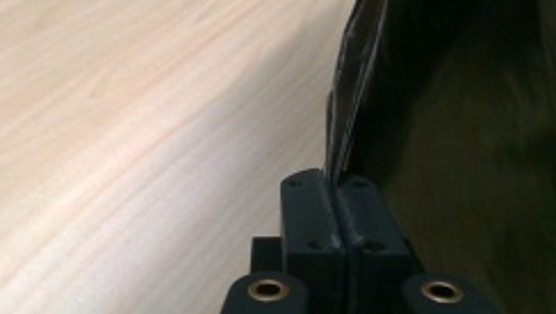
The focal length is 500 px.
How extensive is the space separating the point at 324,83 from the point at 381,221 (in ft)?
0.798

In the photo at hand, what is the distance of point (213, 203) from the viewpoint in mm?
249

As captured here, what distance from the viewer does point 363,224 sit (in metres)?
0.089

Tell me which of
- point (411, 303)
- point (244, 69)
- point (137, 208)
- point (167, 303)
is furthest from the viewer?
point (244, 69)

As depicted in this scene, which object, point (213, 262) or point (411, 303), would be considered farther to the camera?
point (213, 262)

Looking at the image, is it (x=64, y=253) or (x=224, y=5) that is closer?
(x=64, y=253)

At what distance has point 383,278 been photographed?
0.264 ft

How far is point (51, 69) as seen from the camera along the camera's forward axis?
291 mm

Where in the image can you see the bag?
(536, 133)

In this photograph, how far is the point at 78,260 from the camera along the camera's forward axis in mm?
217

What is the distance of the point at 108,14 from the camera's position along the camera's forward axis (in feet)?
1.096

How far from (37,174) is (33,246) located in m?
0.042

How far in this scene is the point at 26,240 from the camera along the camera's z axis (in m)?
0.219

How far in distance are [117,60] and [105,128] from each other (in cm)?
5.8

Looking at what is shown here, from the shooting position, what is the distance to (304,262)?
0.266 feet

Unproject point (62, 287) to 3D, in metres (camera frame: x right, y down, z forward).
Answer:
(-0.091, 0.056, 0.208)

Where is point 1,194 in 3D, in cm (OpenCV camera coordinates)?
(-13.0, 1.8, 23.2)

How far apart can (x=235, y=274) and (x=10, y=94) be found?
16.3cm
